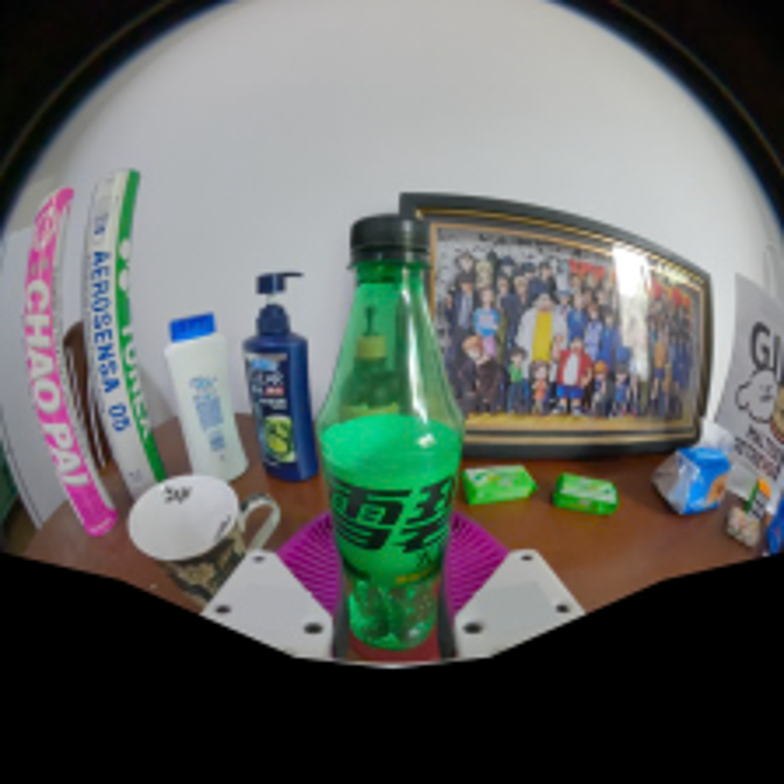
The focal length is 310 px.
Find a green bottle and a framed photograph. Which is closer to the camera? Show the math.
Green bottle: pixel (390, 425), depth ≈ 8.9 cm
Framed photograph: pixel (558, 334), depth ≈ 36.9 cm
Comparison: 8.9 < 36.9
Closer: green bottle
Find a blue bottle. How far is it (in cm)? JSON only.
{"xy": [274, 358], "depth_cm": 29.8}
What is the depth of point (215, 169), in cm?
37.9
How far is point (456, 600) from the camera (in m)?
0.077
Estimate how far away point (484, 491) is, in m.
0.319
